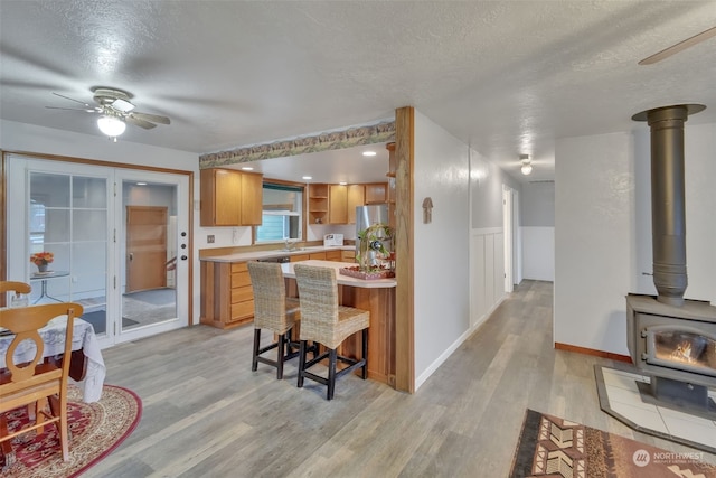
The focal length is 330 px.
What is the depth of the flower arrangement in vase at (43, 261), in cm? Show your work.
Opposite edges: (29, 260), (53, 260)
True size ~ 23.7 cm
Size in pixels = 53 - 29 = 24 px
Distance from the camera = focal length * true size / size in pixels = 330 * 23.7 / 24 = 325.9 cm
